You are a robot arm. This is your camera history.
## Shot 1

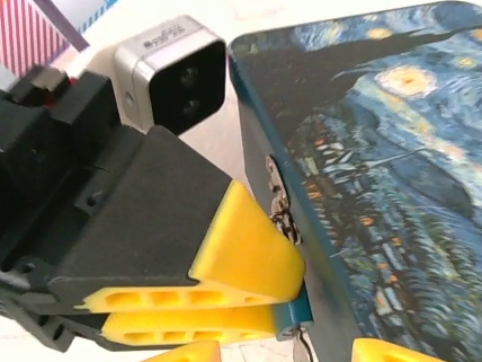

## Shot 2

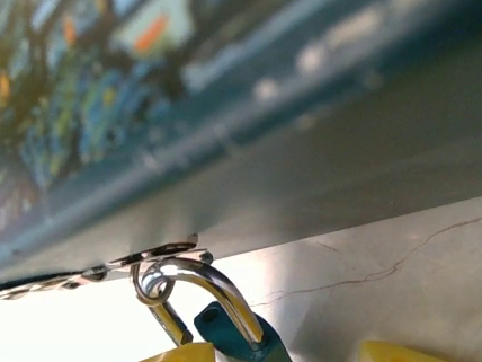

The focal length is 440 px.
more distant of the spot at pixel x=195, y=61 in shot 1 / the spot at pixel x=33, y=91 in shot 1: spot at pixel x=195, y=61 in shot 1
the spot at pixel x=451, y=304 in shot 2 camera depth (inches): 3.3
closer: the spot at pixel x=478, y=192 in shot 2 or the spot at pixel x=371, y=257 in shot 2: spot at pixel x=478, y=192 in shot 2
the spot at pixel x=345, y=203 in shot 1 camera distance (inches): 5.5
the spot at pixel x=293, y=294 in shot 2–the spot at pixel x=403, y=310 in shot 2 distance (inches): 1.3
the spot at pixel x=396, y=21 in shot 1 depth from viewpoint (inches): 8.4
